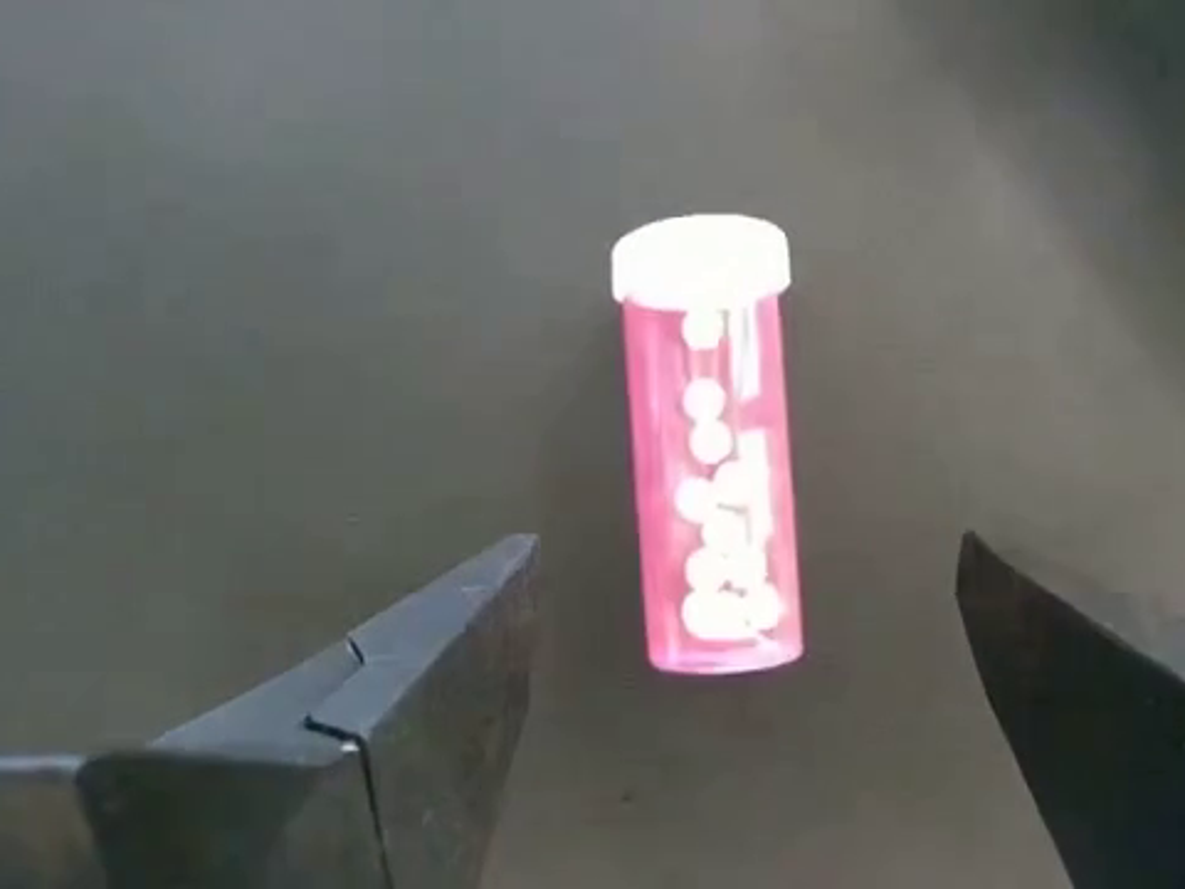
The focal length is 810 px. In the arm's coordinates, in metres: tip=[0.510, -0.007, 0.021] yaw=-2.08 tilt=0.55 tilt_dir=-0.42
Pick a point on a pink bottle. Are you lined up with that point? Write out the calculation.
Pink bottle: at (702, 267)
Going straight down, the gripper lands at: (773, 582)
Gap right in the picture ≈ -0.011 m
Gap up in the picture ≈ 0.046 m
Picture right, in the arm's axes = (cos(yaw), sin(yaw)) = (cos(-2.08), sin(-2.08)) = (-0.487, -0.873)
Picture up, in the arm's axes = (-sin(yaw), cos(yaw)) = (0.873, -0.487)
Move = gap right * picture right + gap up * picture up = -0.011 * (-0.487, -0.873) + 0.046 * (0.873, -0.487) = (0.046, -0.013) m
Goal = tip + move = (0.510, -0.007) + (0.046, -0.013) = (0.556, -0.020) m
Distance to move = sqrt(0.046^2 + (-0.013)^2) = 0.048 m
Lined up (within 0.02 m)? 0.048 >= 0.02, so no
